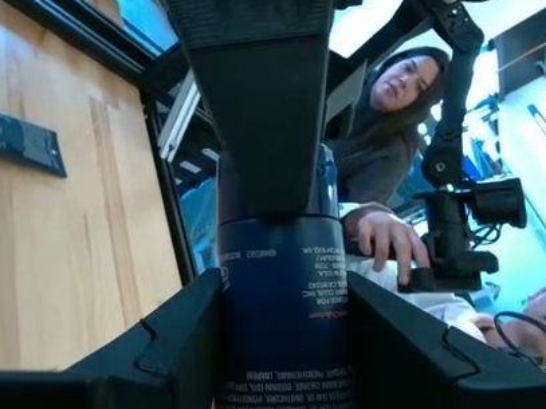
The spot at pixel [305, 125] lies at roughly nine centimetres from the camera.
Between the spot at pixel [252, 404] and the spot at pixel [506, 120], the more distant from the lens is the spot at pixel [506, 120].
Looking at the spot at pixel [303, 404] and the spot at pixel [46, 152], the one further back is the spot at pixel [46, 152].
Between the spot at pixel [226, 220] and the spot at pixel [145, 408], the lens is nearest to the spot at pixel [145, 408].
